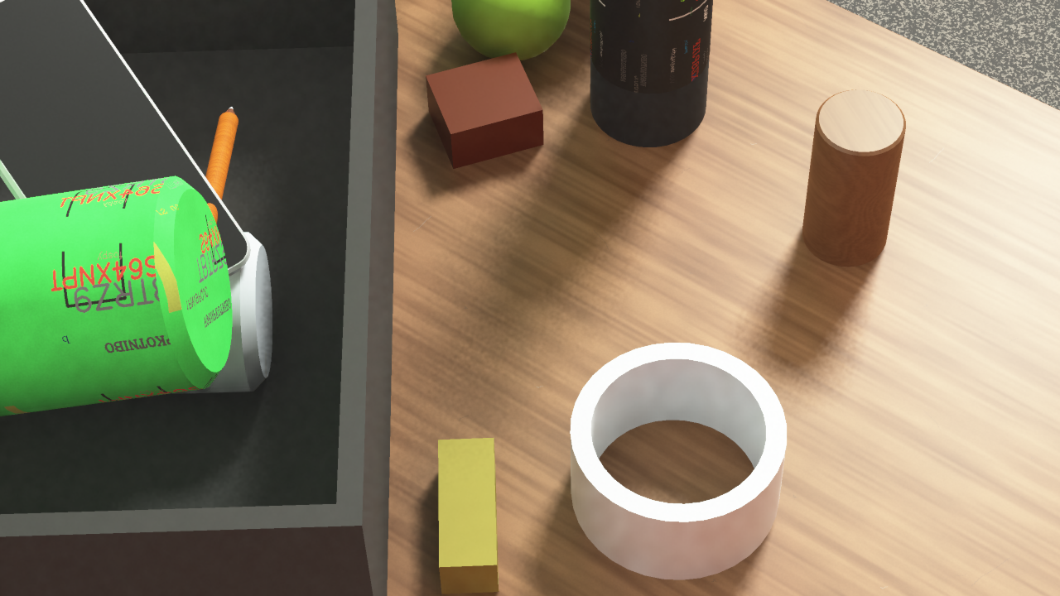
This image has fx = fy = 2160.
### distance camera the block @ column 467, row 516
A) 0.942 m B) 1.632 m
A)

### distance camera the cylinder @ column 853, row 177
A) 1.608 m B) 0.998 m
B)

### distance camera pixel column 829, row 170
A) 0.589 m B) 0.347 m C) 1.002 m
C)

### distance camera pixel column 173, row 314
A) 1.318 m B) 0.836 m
B)

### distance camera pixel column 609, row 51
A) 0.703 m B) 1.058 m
B)

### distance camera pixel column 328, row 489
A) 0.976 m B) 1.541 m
A)

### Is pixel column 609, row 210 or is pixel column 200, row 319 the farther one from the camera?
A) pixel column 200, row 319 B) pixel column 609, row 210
B)

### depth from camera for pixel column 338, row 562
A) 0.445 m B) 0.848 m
B)

